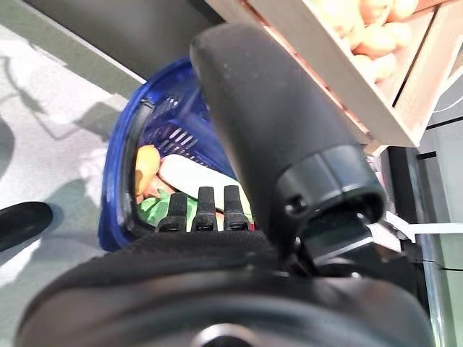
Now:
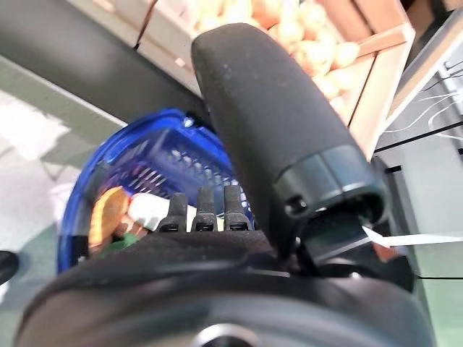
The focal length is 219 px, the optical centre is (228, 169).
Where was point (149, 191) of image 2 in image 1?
[180, 153]
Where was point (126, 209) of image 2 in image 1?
[157, 170]
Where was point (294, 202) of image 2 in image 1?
on the gripper
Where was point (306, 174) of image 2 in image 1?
on the gripper
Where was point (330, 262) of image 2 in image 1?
on the gripper
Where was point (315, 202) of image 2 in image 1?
on the gripper
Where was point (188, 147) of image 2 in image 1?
hidden
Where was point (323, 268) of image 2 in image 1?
on the gripper
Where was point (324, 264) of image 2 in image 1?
on the gripper
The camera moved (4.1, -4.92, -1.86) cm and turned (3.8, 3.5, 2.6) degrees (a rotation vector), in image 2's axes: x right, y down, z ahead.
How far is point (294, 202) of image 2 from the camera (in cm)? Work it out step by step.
Same point in image 1: it moves with the camera, so can't triangulate
Depth by eye ≈ 5.3 cm
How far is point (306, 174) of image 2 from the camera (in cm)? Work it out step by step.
Same point in image 1: it moves with the camera, so can't triangulate
Depth by eye ≈ 5.2 cm
